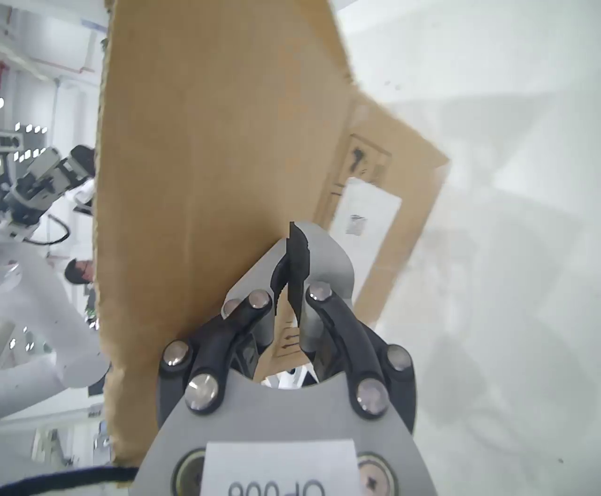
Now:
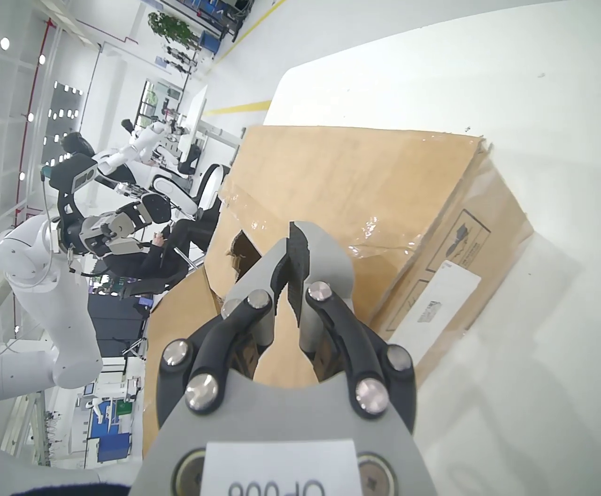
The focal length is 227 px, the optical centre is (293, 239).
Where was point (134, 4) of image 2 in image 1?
[85, 33]
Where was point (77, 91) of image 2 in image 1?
[40, 129]
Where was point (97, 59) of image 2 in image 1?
[56, 94]
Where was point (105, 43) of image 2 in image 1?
[61, 77]
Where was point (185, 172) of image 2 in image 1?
hidden
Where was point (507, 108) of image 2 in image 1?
[412, 57]
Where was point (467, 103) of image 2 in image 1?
[383, 61]
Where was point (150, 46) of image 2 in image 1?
hidden
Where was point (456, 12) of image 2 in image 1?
out of view
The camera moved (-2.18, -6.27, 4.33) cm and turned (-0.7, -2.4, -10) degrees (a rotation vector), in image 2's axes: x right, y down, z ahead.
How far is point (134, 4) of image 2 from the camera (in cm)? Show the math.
In image 1: (85, 33)
Lens distortion: too large to triangulate
Depth ≈ 454.2 cm
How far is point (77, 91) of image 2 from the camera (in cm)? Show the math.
In image 1: (40, 129)
Lens distortion: too large to triangulate
Depth ≈ 520.6 cm
